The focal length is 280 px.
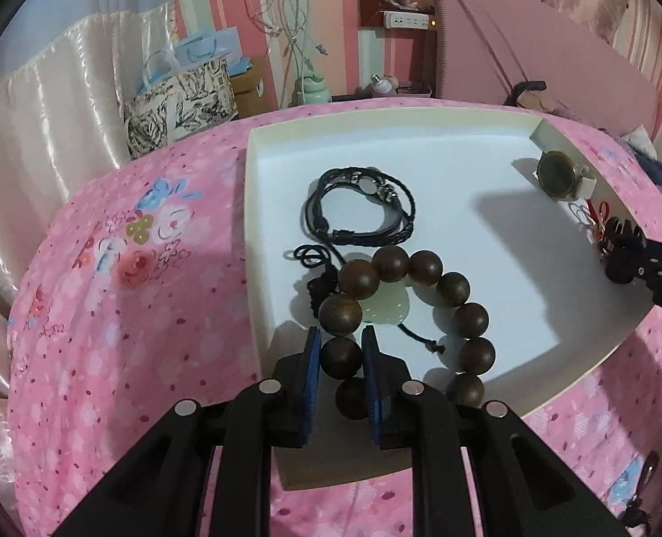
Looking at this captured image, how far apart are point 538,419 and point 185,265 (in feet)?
0.80

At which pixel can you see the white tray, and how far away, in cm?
(451, 131), 23.3 cm

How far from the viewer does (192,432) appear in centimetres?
5.6

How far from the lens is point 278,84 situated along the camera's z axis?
77.0 cm

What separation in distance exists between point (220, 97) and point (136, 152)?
20.9cm

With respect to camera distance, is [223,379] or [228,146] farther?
[228,146]

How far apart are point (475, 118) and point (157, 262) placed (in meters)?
0.32

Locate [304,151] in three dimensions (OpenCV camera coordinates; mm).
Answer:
(-23, -103, 227)

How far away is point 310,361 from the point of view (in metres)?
0.09

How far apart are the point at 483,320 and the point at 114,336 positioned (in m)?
0.23

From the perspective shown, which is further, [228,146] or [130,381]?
[228,146]

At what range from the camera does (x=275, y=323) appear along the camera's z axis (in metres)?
0.15

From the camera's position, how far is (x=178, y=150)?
0.25m

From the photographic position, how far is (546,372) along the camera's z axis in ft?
0.39

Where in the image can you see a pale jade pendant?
(385,307)

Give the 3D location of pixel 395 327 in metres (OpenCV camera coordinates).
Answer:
(0.035, 0.032, 0.143)

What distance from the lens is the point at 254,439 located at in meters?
0.06

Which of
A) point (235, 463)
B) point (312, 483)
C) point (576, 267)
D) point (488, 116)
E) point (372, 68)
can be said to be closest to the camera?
point (235, 463)

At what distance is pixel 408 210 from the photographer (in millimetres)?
186
